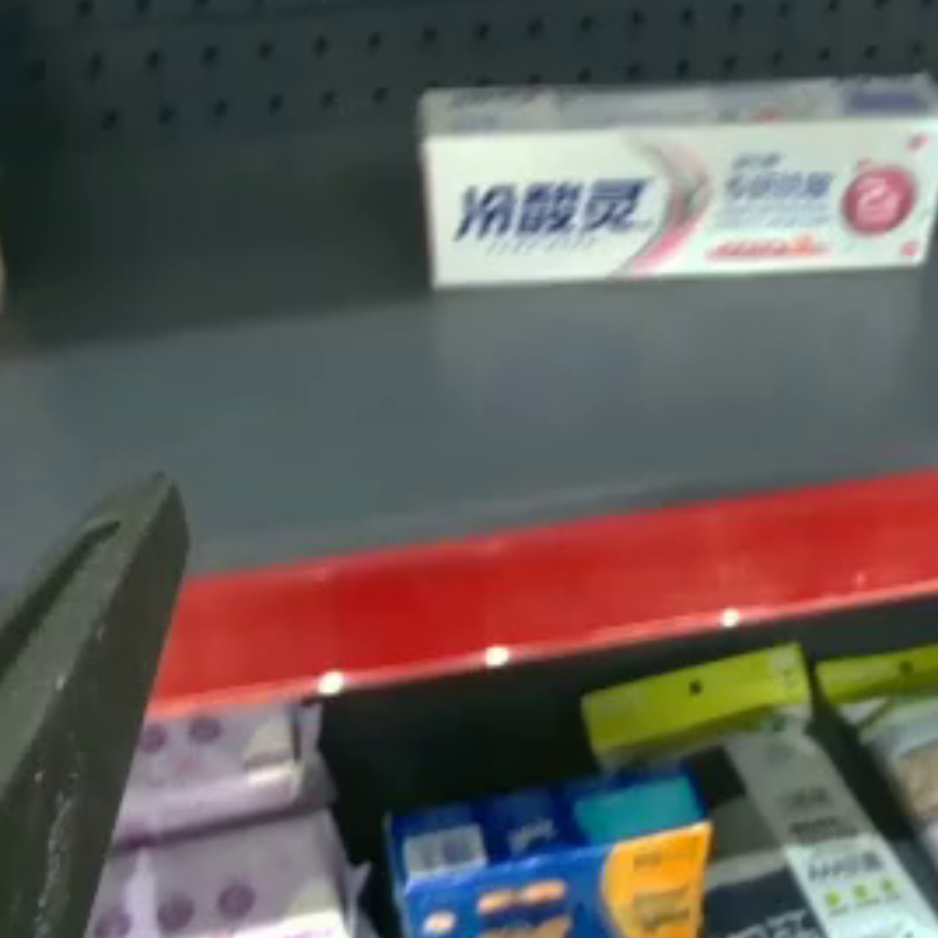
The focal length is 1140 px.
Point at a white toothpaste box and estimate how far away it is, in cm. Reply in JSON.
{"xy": [747, 176], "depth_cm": 41.7}
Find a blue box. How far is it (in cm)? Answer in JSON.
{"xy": [544, 876], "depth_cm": 58.0}
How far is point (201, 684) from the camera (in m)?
0.34
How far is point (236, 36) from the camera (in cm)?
52.2
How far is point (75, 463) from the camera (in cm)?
36.7
